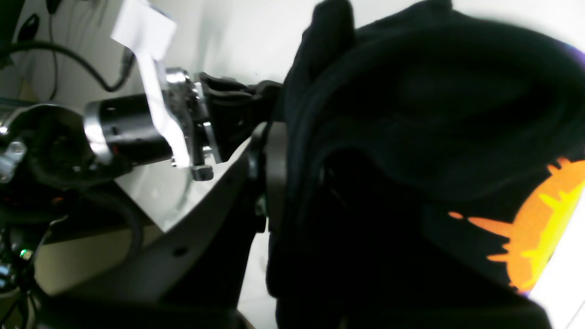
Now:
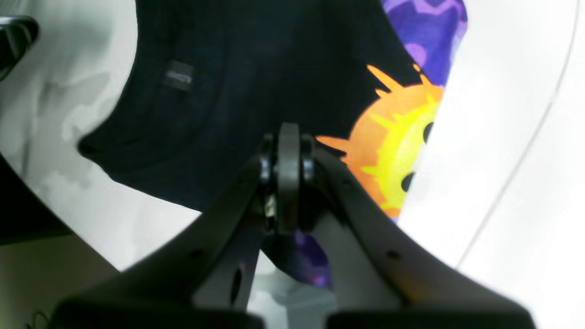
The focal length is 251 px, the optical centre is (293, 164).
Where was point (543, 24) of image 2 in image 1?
out of view
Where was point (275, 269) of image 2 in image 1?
hidden
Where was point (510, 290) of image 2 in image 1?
out of view
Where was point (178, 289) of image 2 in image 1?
on the gripper
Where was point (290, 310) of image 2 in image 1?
out of view
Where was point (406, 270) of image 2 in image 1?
on the gripper
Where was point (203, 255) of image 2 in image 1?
on the gripper
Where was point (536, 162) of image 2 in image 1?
out of view
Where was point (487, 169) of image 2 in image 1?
out of view
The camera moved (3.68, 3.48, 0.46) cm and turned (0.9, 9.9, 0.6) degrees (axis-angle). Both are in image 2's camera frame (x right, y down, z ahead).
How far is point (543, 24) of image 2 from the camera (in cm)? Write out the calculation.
Same point in image 1: out of view, so can't triangulate
Depth ≈ 15.9 cm
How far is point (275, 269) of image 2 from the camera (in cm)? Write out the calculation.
Same point in image 1: hidden, so can't triangulate
Depth ≈ 21.4 cm
